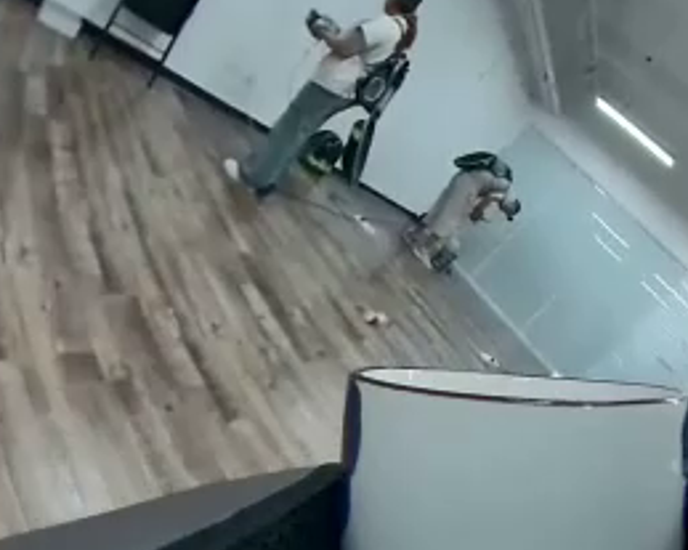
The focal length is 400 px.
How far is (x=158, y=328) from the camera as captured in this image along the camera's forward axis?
4.356 ft

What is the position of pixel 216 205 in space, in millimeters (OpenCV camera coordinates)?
(-666, -347, 2195)

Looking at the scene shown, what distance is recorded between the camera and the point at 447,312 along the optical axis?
3639 mm

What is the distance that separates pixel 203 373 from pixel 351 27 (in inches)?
80.08

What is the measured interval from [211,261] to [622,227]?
5.02 m

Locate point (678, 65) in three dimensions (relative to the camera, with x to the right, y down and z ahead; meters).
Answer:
(3.508, -2.493, 3.090)

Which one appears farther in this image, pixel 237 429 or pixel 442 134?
pixel 442 134

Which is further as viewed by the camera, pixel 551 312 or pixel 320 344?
pixel 551 312

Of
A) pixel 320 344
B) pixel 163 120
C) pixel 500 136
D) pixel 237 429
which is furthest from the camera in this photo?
pixel 500 136

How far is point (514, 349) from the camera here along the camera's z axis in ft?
14.07

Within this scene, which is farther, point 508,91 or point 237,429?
point 508,91

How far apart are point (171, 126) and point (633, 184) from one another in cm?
533.1

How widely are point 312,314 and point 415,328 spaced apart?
98.9 centimetres

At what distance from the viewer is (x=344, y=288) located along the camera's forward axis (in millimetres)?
2528

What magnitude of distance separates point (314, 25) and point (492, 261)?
13.339ft

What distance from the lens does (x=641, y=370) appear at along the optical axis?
4105mm

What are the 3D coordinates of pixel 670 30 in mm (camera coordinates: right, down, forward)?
(3159, -2713, 2840)

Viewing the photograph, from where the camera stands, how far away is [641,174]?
14.395 feet

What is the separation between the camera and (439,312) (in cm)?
346.3

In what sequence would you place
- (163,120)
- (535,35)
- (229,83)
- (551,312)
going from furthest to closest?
(551,312) → (535,35) → (229,83) → (163,120)

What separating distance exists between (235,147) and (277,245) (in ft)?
3.56

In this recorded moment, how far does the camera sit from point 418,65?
3.94 metres

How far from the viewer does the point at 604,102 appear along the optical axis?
3.81m
